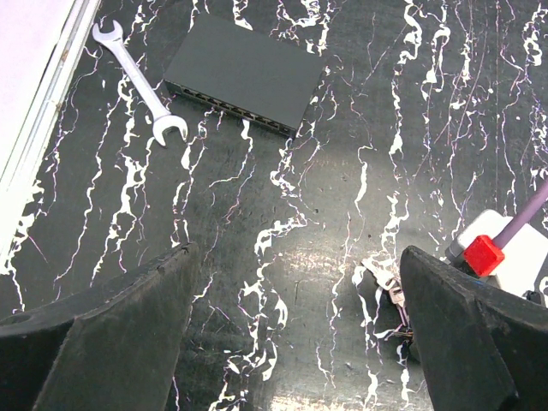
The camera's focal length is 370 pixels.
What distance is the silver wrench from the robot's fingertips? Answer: 36.7 centimetres
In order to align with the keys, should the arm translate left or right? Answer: Right
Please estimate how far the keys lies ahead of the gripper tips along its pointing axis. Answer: 11.0 centimetres
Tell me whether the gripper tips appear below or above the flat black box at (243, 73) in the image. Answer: Below
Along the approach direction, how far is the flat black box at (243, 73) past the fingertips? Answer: 30.0 centimetres
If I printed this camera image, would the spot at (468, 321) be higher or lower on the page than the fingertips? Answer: Lower
